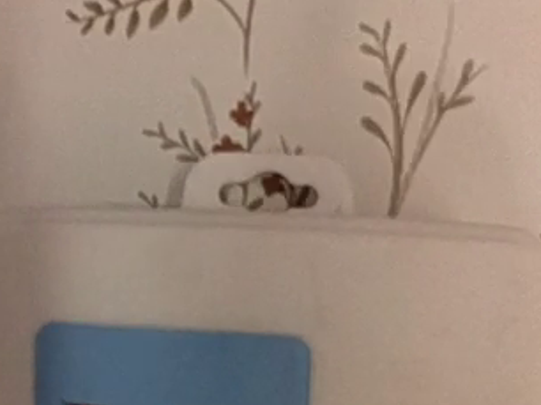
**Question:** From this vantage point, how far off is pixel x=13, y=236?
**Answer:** Its depth is about 70 mm.

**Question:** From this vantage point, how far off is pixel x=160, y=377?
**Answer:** Its depth is about 67 mm.

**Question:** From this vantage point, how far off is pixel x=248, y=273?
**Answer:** Its depth is about 68 mm.

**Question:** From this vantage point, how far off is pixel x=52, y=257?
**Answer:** Its depth is about 69 mm.

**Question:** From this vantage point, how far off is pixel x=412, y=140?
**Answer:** Its depth is about 101 mm.

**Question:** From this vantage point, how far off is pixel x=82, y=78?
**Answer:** Its depth is about 103 mm.

